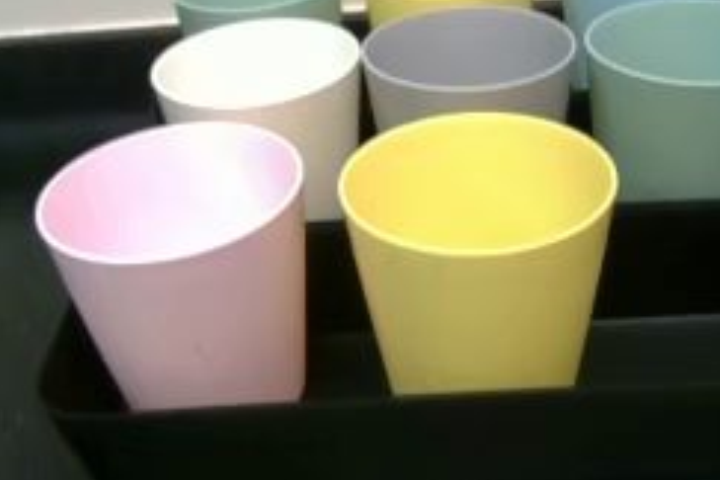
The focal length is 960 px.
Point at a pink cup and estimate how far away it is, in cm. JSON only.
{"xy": [170, 214], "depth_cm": 31.2}
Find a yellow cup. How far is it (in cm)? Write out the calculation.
Location: (472, 188)
Edges: (473, 113), (486, 388)
Size in pixels = √((486 − 473)² + (388 − 113)²) = 275 px
Physical size ≈ 8.5 cm
Depth = focal length × physical size / size in pixels = 960 × 8.5 / 275 = 29.7 cm
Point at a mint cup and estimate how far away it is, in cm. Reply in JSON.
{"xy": [694, 57], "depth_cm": 37.7}
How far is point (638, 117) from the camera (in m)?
0.335
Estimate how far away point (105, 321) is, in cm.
27.1
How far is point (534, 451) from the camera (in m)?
0.273
